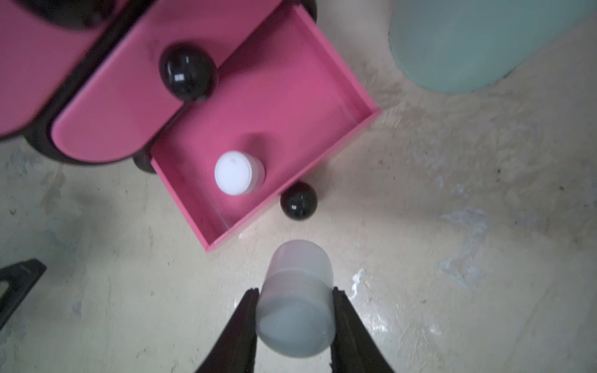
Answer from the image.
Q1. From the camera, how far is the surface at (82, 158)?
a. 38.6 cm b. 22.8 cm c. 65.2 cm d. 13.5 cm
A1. d.

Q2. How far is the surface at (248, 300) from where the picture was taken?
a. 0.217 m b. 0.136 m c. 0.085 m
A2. c.

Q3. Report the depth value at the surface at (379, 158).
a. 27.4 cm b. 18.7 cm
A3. b.

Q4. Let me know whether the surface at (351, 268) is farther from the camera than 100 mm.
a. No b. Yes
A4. b.

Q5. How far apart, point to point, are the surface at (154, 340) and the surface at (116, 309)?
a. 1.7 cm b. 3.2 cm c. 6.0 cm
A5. c.

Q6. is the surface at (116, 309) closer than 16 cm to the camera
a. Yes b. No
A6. b.

